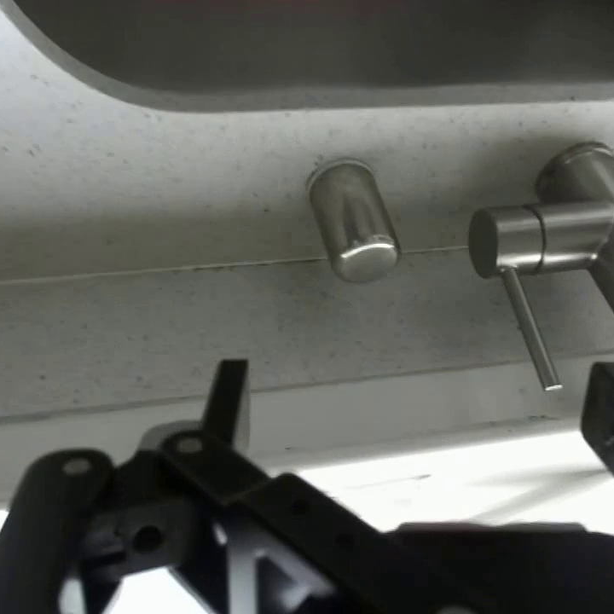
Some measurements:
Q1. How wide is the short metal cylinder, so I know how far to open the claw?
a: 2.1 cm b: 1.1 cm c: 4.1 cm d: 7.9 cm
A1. c

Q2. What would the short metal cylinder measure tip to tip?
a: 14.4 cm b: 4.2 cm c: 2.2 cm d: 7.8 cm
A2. d

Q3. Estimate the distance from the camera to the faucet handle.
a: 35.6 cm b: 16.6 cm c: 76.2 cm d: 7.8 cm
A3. a

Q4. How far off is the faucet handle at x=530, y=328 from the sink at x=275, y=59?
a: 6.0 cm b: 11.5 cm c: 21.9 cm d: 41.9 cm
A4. c

